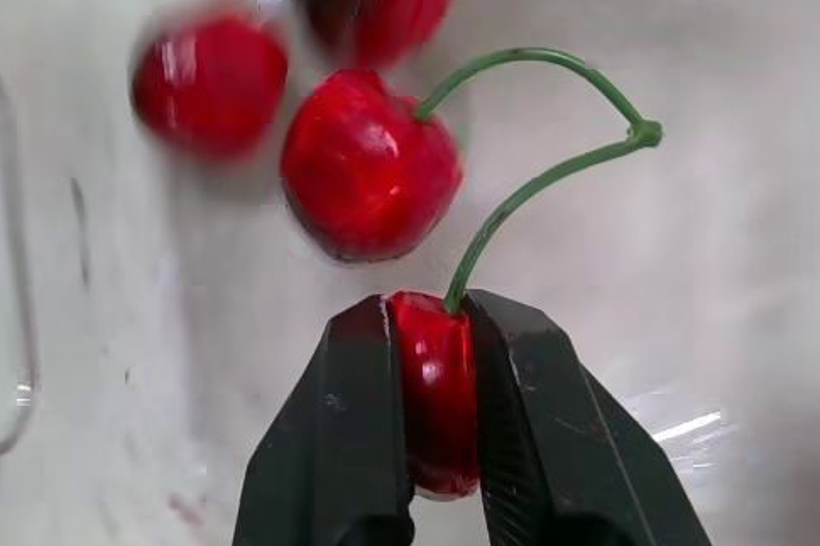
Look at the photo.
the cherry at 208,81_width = 2.8 centimetres
